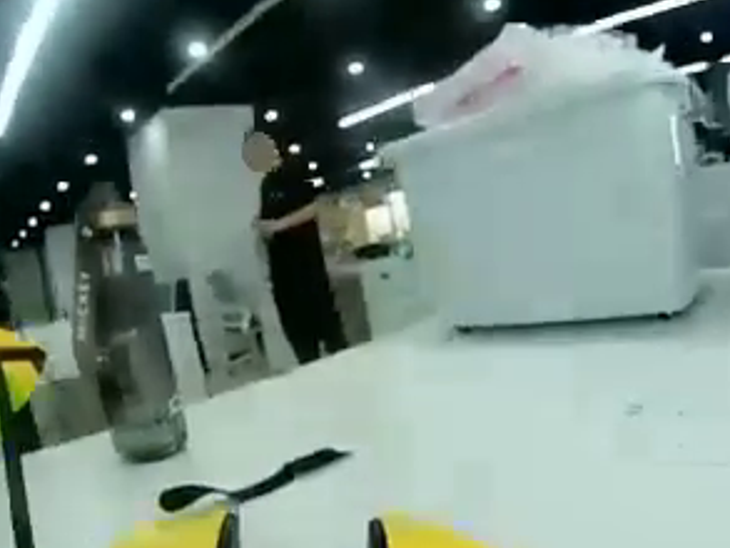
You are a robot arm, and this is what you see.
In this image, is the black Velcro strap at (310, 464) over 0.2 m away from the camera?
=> Yes.
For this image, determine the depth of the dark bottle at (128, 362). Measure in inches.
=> 16 in.
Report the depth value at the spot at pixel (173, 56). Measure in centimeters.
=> The depth is 411 cm.
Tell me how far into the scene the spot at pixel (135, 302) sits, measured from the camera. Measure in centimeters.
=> Roughly 42 cm from the viewpoint.
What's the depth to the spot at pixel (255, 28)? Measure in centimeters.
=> The camera is 405 cm from the spot at pixel (255, 28).
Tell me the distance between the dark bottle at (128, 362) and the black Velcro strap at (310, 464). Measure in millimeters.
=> ~180 mm
